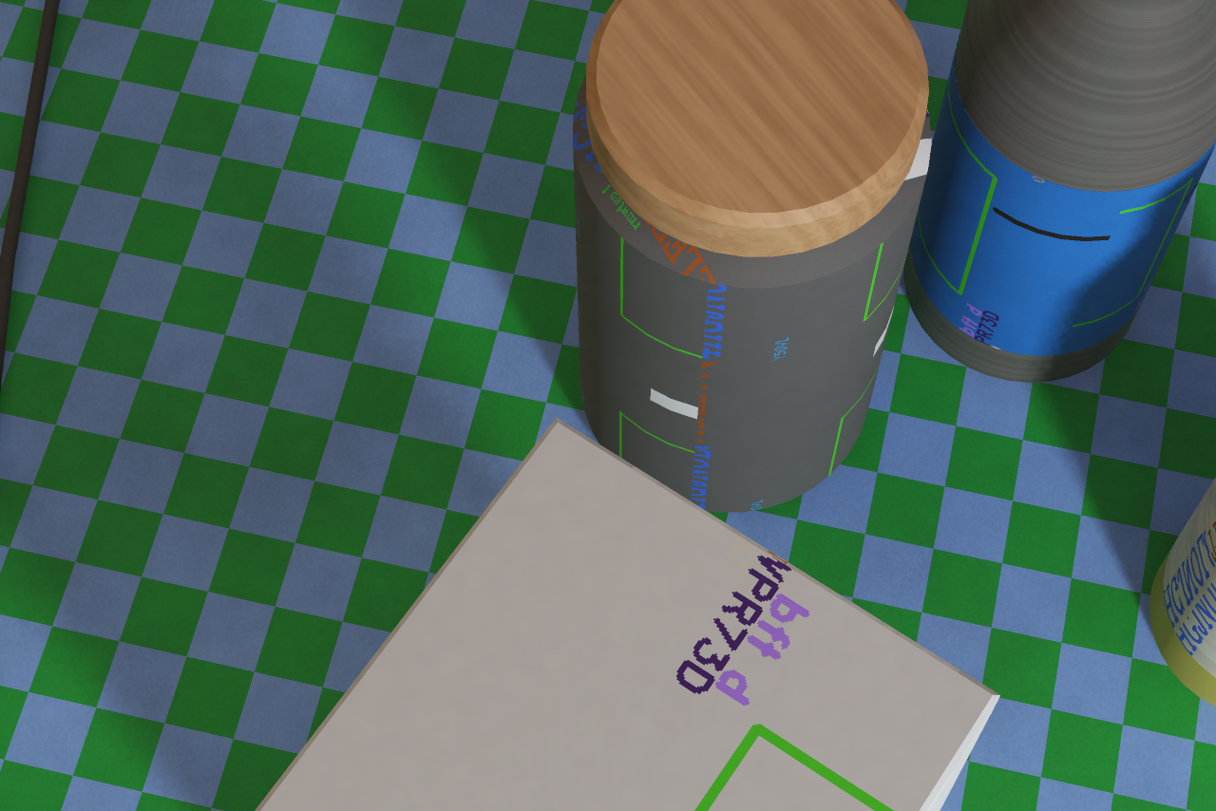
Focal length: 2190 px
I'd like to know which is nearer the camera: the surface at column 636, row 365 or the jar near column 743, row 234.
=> The jar near column 743, row 234.
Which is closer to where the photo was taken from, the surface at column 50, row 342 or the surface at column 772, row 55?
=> The surface at column 772, row 55.
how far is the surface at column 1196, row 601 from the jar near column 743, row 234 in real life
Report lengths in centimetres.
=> About 14.7 cm.
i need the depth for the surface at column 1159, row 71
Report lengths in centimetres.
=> About 43.2 cm.
